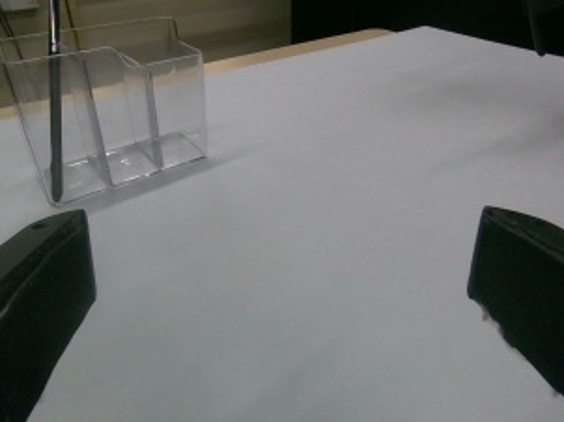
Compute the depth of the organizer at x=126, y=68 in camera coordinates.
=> 26.1 cm
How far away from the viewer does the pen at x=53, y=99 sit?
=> 24.6 cm
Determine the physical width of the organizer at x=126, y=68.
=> 12.6 cm
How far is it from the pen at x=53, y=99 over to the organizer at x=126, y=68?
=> 4.9 cm
